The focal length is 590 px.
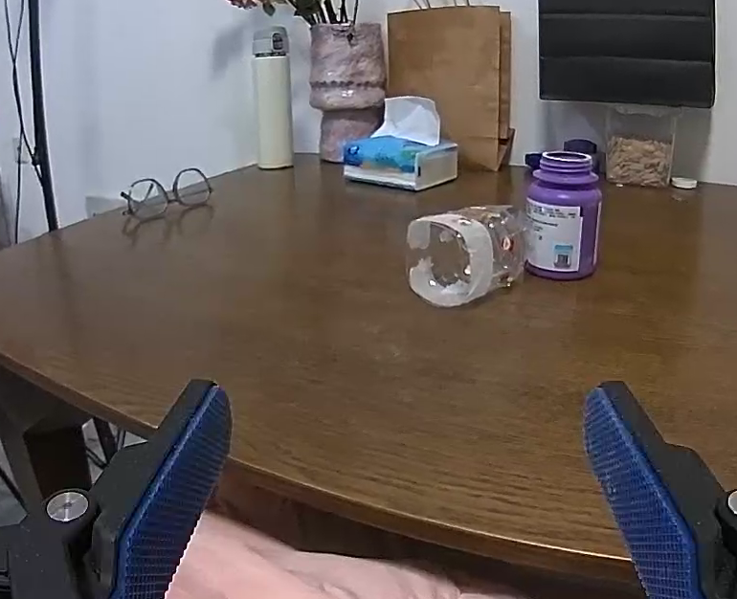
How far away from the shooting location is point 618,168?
31.26 inches

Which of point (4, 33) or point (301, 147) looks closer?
point (301, 147)

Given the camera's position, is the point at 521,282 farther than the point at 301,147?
No

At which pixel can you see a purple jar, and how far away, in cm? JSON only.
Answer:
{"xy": [563, 229], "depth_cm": 45.5}

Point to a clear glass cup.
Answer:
[465,255]

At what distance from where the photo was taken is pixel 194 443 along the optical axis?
0.324ft

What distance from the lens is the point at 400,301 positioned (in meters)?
0.45

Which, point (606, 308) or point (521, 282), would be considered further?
point (521, 282)

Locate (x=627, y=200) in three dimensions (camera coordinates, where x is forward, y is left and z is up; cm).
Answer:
(70.6, -33.7, 12.4)

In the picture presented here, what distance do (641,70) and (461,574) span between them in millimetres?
693

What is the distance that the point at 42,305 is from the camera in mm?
458

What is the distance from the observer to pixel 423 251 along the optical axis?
0.45 m

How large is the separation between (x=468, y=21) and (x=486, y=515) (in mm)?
827

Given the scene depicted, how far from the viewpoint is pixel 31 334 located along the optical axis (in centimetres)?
40.5

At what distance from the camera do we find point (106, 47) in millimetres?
1319

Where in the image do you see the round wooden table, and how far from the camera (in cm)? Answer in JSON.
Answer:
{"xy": [417, 374], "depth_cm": 35.2}

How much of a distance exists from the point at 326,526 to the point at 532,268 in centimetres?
27.0

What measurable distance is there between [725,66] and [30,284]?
980 millimetres

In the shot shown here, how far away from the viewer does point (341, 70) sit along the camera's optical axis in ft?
3.02

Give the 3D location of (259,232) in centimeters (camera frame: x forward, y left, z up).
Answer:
(63.0, 11.9, 7.1)
